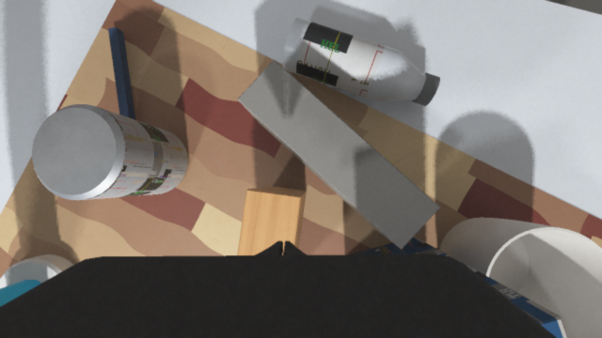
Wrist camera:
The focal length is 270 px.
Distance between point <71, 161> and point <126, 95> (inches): 5.2 in
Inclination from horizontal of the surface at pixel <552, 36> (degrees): 0°
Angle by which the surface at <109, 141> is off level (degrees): 1°
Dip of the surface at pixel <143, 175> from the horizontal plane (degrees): 90°
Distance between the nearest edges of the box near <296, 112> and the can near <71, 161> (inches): 3.5 in
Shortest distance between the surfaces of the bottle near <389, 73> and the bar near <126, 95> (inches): 7.1 in
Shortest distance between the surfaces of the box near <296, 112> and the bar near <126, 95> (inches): 5.7 in
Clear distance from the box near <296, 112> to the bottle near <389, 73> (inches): 0.9 in
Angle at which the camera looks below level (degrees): 86°
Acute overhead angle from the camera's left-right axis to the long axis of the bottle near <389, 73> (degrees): 20°
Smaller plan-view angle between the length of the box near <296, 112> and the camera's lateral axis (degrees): 43°
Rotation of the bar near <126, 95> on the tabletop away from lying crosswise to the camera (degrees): 80°
